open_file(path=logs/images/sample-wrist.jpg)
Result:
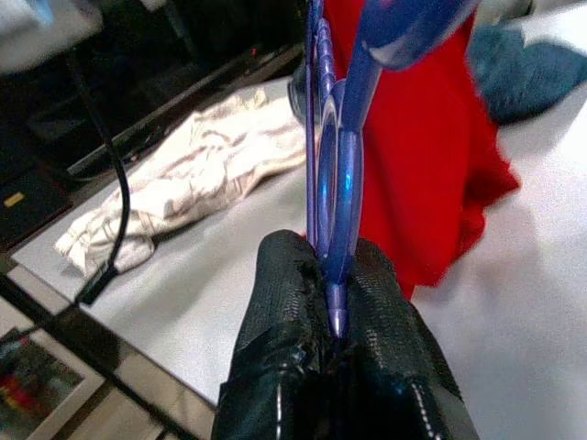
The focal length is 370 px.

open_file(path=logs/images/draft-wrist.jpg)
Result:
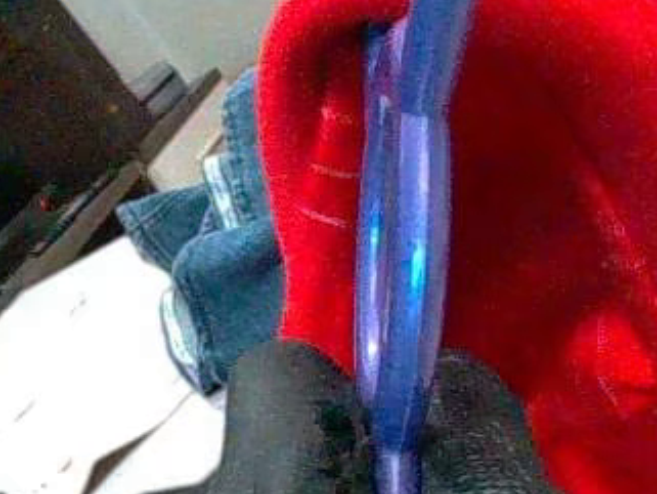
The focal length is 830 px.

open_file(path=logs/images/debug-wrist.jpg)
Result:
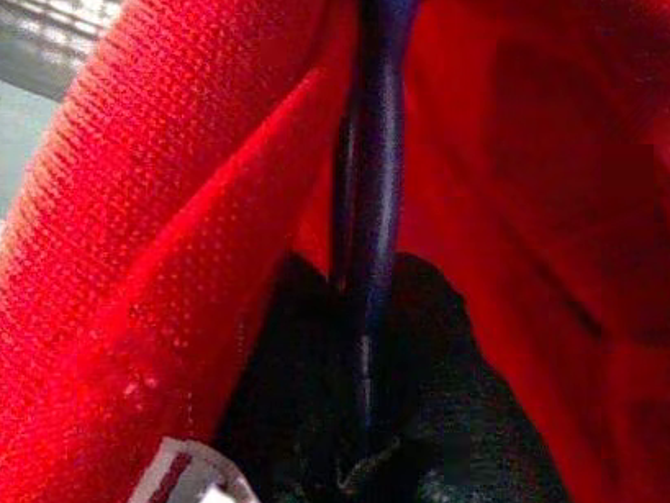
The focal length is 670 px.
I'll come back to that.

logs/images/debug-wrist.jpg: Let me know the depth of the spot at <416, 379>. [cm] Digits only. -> 6.7
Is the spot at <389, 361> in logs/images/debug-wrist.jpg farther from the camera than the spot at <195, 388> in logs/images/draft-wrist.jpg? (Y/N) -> N
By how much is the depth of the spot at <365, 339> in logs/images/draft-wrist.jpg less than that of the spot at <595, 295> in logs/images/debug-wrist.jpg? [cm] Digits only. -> 4.4
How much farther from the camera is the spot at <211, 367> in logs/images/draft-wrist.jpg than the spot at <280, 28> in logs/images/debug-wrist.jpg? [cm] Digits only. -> 36.0
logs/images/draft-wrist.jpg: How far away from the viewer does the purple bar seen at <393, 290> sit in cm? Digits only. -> 7.1
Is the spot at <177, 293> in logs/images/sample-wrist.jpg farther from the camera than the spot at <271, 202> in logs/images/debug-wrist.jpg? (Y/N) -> Y
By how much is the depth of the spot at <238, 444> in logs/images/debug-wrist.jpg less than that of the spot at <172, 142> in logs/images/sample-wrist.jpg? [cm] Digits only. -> 67.9
